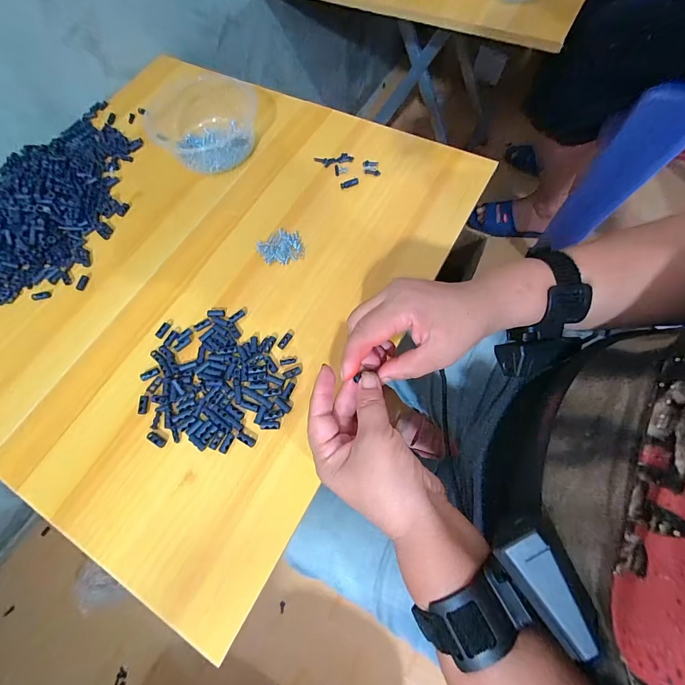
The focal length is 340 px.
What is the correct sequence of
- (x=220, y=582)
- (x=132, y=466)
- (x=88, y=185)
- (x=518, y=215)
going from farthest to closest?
(x=518, y=215), (x=88, y=185), (x=132, y=466), (x=220, y=582)

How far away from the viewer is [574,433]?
23.3 centimetres

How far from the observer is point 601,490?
208 mm

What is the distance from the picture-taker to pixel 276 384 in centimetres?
34.1

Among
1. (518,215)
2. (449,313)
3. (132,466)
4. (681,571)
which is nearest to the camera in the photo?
(681,571)

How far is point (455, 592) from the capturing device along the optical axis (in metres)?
0.200

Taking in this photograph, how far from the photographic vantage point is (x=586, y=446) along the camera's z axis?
0.223 m

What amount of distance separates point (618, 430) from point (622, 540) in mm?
62

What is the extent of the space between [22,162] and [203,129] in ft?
0.740

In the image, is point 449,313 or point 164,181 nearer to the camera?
point 449,313

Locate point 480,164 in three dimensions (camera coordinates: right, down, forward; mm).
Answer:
(177, -229, 442)

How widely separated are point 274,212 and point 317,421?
28.5 cm

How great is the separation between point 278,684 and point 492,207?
116.5 centimetres

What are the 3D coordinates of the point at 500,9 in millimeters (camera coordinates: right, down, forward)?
(255, -537, 555)

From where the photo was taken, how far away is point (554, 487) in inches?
9.03

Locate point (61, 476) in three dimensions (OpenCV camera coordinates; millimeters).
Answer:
(-263, 125, 322)

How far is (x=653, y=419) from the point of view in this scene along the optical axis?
202mm

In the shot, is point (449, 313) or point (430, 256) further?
point (430, 256)

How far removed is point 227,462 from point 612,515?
0.290 metres

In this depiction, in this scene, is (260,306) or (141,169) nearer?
(260,306)

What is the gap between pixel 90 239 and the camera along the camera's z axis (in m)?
0.422

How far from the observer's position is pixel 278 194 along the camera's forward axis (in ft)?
1.444

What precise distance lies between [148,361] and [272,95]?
1.396 ft
